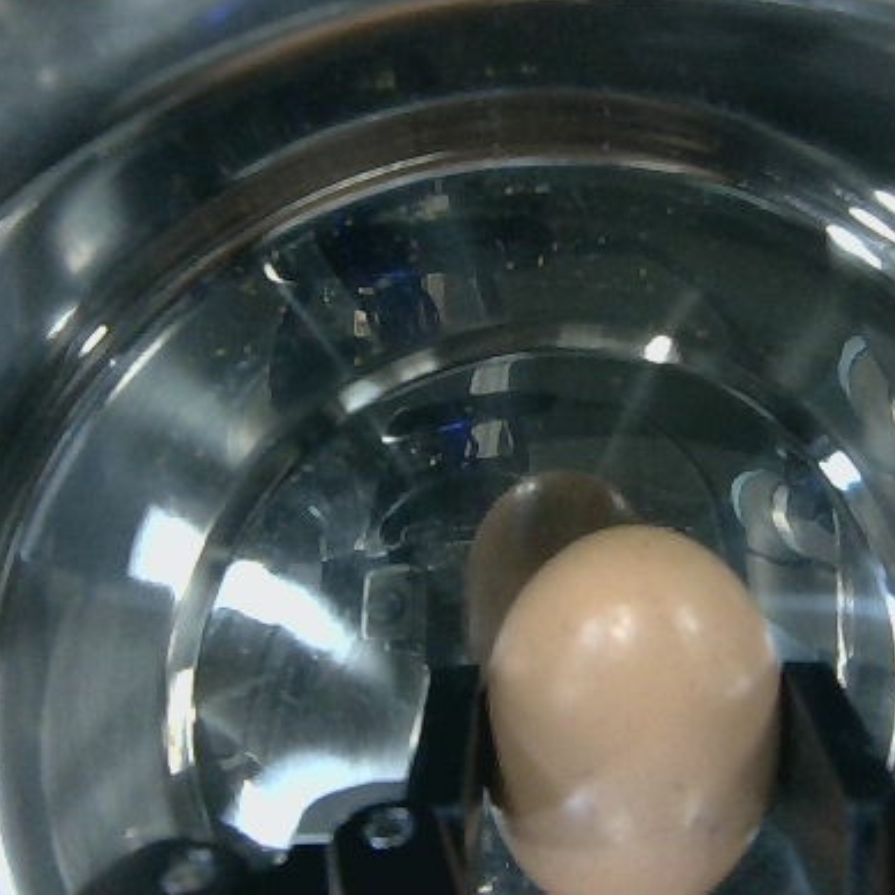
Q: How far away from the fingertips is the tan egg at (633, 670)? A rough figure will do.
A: 0.03 m
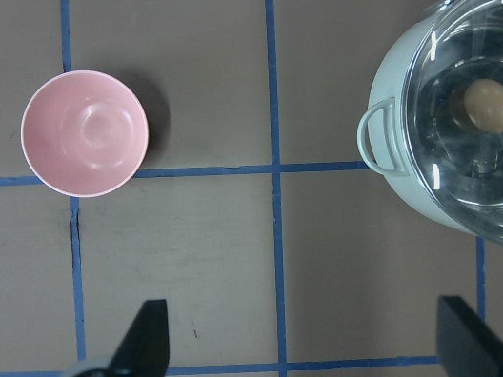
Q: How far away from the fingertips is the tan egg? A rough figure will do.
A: 0.37 m
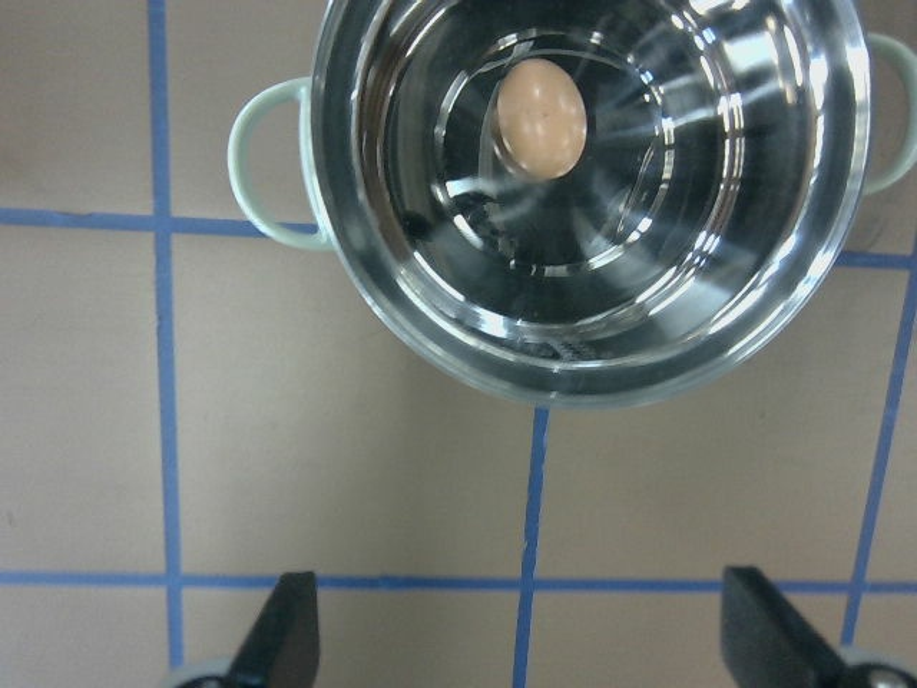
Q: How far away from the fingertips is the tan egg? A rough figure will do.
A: 0.24 m
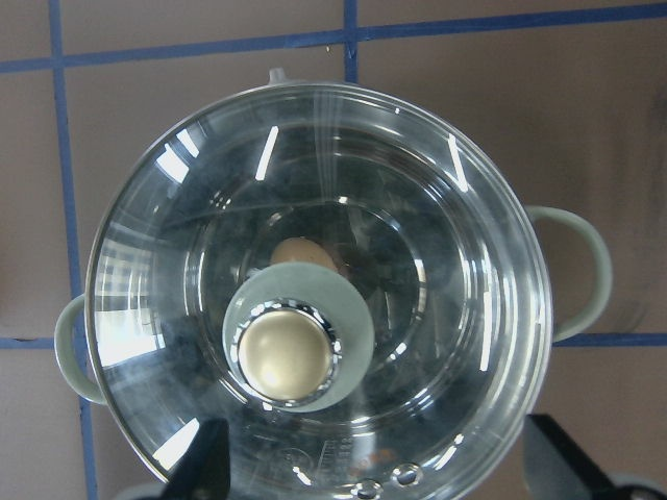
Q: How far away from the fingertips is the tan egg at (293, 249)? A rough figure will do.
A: 0.16 m
